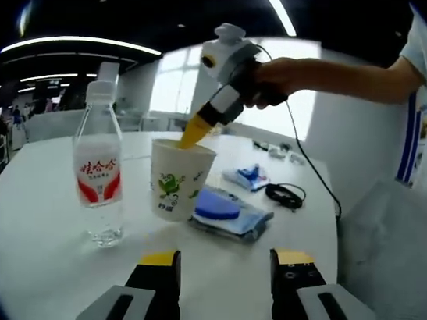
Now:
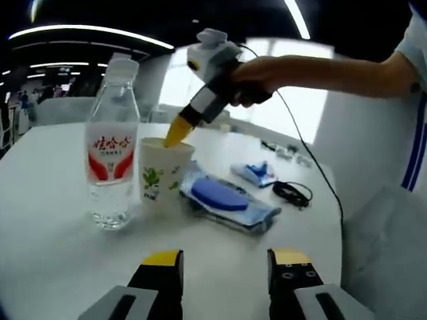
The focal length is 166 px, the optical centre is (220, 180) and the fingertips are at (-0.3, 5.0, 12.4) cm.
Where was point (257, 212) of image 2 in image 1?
[249, 219]
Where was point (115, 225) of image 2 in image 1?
[111, 242]
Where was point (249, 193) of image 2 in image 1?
[241, 199]
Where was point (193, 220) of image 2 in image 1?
[183, 232]
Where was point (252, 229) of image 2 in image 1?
[244, 238]
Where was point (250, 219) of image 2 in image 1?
[241, 228]
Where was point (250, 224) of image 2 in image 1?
[241, 233]
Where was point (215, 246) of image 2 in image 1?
[207, 256]
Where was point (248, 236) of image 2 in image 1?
[240, 244]
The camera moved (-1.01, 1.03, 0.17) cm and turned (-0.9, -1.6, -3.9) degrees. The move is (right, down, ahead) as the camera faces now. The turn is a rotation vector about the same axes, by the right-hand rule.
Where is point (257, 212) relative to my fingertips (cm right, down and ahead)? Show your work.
Same point in image 1: (249, 219)
Lens distortion: small
Corrected for the turn = (249, 219) rotated by (0.9, 1.6, 3.9) degrees = (251, 218)
Disparity in x = 251 − 257 = -6 px, too small to triangulate
Estimated depth ≈ 25.8 cm
Right of the camera ≈ 6.1 cm
Down from the camera ≈ 5.1 cm
Offset = (right, down, depth) − fingertips = (6.1, 5.1, 25.8) − (-0.3, 5.0, 12.4) = (6.4, 0.1, 13.4) cm
Between the fingers? no
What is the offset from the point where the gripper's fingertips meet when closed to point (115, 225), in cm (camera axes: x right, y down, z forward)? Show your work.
Same point in image 1: (111, 242)
Lens distortion: too large to triangulate
Estimated depth ≈ 15.1 cm
Right of the camera ≈ -11.4 cm
Down from the camera ≈ 4.9 cm
Offset = (right, down, depth) − fingertips = (-11.4, 4.9, 15.1) − (-0.3, 5.0, 12.4) = (-11.1, -0.1, 2.7) cm
Between the fingers? no
